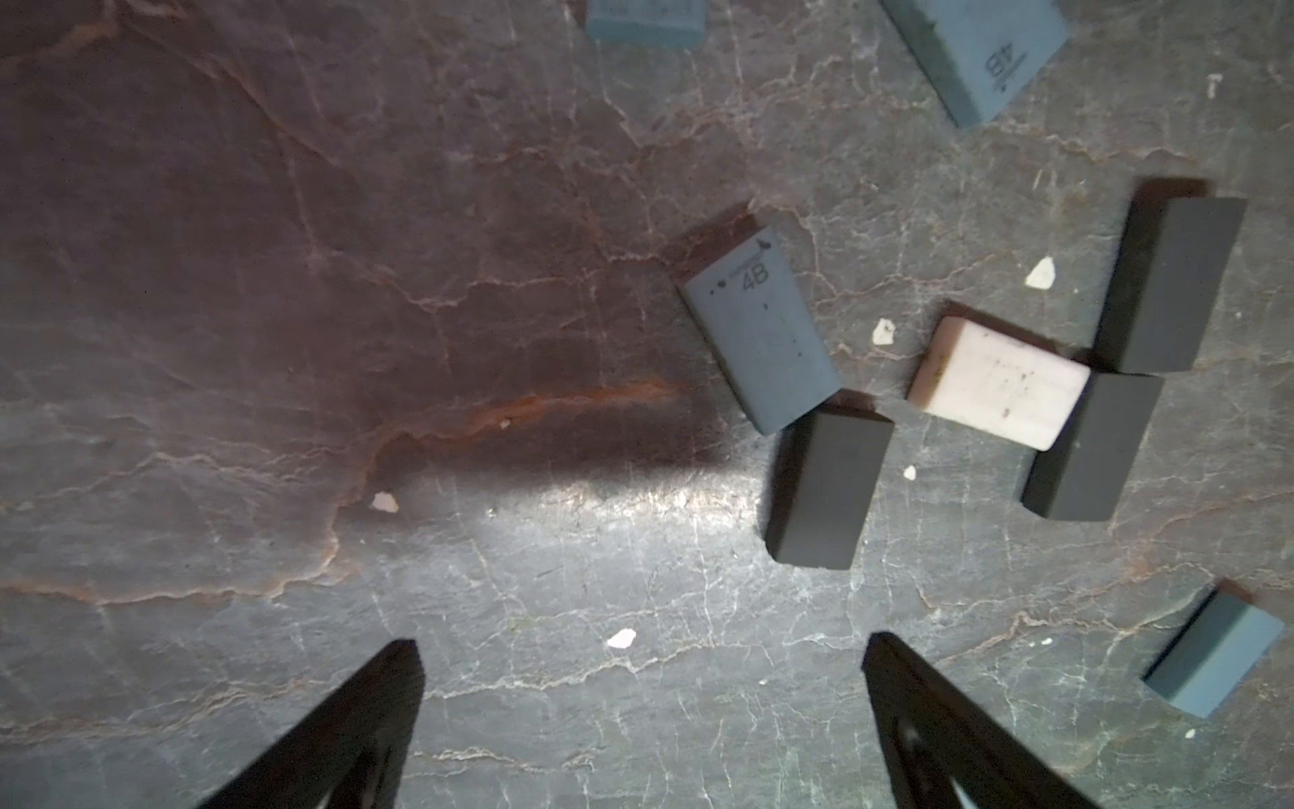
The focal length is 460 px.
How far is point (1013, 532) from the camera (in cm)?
15.2
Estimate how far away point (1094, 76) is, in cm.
11.6
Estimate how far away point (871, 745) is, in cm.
17.1
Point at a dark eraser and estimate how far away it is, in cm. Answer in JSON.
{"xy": [1080, 470], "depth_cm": 13.7}
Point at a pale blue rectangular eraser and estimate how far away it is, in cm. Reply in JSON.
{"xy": [743, 296], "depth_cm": 11.0}
